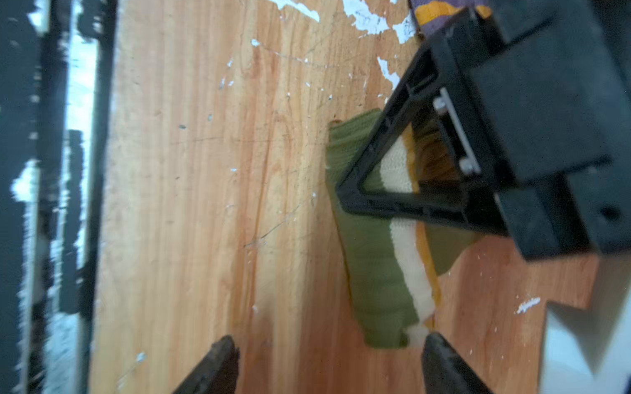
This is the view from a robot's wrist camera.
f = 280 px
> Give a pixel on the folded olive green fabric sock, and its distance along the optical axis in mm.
[372, 258], 136 millimetres
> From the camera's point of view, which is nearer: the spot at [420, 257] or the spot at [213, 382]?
the spot at [213, 382]
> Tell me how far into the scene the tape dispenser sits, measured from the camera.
no tape dispenser in view
